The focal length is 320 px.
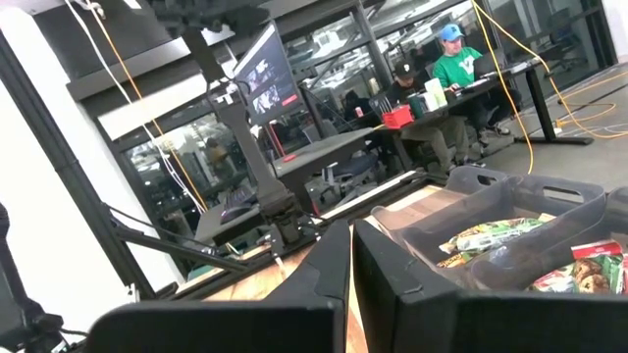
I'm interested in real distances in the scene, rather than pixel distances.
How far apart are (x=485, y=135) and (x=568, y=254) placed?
3587 mm

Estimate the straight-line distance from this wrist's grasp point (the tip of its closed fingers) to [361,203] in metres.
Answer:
0.772

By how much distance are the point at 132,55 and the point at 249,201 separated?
306.6 centimetres

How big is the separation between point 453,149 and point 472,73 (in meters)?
0.750

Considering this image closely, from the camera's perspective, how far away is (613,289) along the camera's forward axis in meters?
0.259

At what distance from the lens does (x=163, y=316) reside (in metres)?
0.034

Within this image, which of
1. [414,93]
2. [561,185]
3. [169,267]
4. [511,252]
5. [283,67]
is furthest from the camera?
[169,267]

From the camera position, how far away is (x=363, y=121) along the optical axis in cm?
359.2

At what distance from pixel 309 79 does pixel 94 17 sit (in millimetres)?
2339

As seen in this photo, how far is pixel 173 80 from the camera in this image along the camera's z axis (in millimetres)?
3507

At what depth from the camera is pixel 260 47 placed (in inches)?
53.04

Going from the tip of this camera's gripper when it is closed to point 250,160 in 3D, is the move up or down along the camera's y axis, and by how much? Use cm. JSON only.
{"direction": "up", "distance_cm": 5.8}

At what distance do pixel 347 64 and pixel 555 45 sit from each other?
8.151 ft

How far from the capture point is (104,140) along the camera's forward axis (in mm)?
3481

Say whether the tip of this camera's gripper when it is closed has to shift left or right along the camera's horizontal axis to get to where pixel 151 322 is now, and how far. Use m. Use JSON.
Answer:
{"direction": "left", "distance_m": 0.029}

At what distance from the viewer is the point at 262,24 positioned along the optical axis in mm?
549

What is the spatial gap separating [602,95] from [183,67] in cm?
475.5

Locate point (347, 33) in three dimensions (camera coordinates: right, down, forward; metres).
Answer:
(0.304, -1.601, 3.547)

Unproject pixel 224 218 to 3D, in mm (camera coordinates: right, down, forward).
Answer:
(-378, 162, 1248)

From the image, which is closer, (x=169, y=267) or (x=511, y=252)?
(x=511, y=252)

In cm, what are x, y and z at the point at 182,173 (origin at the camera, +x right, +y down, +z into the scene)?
(-155.8, -4.3, 356.4)

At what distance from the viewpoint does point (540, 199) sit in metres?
0.420

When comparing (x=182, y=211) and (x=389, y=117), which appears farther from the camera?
(x=182, y=211)

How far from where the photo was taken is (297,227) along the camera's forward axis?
30.98 inches

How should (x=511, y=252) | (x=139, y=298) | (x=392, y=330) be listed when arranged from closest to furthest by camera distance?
(x=392, y=330)
(x=511, y=252)
(x=139, y=298)

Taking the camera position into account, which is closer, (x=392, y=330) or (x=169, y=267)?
(x=392, y=330)

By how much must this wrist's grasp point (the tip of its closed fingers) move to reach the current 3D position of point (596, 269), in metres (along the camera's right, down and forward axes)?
(0.235, 0.064, 0.172)
